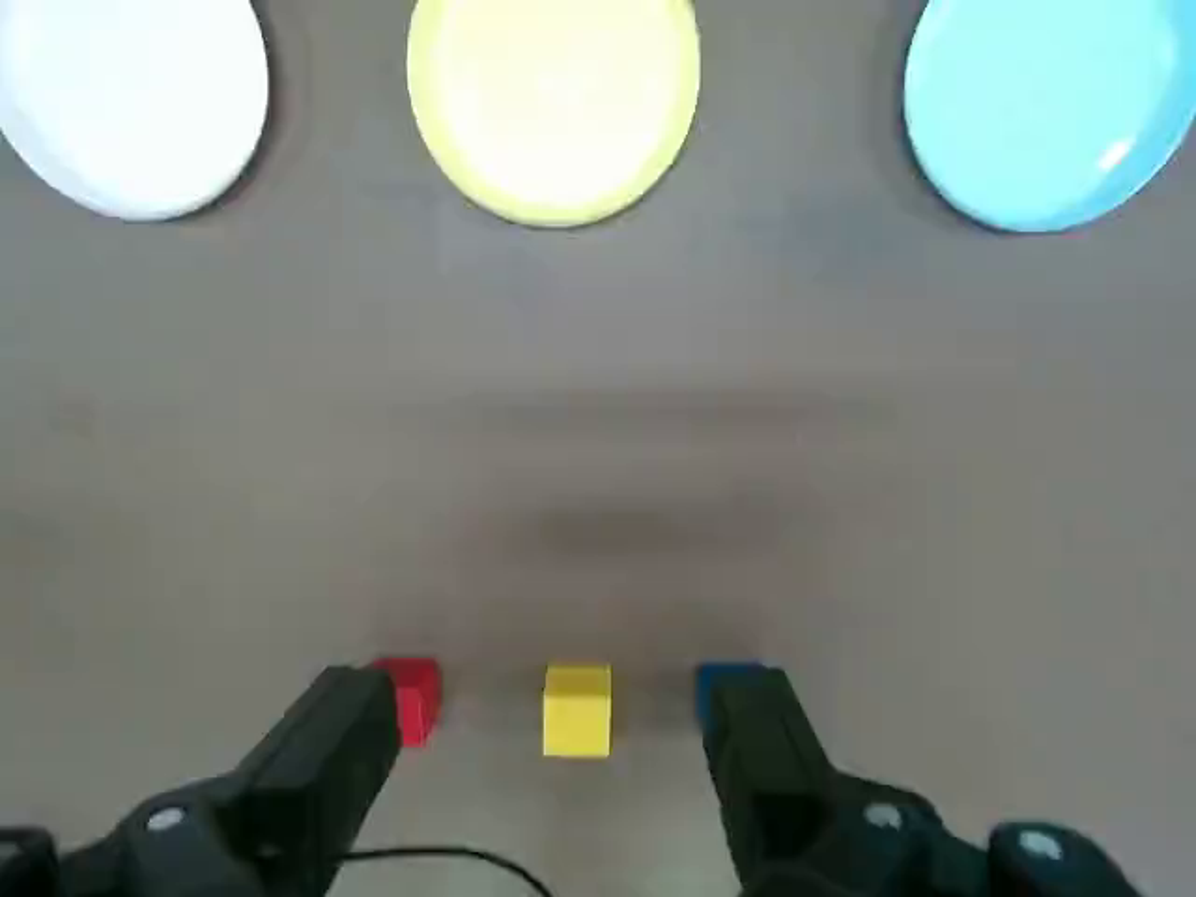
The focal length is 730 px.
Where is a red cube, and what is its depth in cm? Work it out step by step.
Pixel: (412, 697)
Opposite edges: (403, 658), (430, 736)
Size in the image = sqrt((430 - 403)^2 + (736 - 658)^2) = 83 px
True size ≈ 6.1 cm
Distance from the camera = focal length * true size / size in the image = 730 * 6.1 / 83 = 53.7 cm
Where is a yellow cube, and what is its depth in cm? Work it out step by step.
Pixel: (574, 712)
Opposite edges: (577, 666), (577, 757)
Size in the image = 757 - 666 = 91 px
True size ≈ 6.5 cm
Distance from the camera = focal length * true size / size in the image = 730 * 6.5 / 91 = 52.1 cm
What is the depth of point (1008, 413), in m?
0.518
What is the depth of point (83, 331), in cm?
50.9
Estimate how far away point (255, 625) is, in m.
0.563
